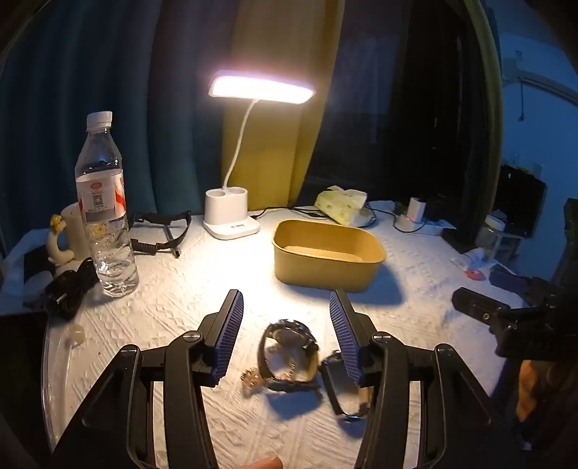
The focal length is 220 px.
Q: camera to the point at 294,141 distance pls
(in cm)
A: Looks like 47.3 centimetres.
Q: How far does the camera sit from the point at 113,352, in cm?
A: 15.0 centimetres from the camera.
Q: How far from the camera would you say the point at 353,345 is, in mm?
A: It's about 78 millimetres away.
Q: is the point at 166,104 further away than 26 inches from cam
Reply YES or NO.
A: NO.
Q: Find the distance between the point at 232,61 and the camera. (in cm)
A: Approximately 33.8 centimetres.
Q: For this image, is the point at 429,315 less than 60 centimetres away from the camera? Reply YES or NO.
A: YES.
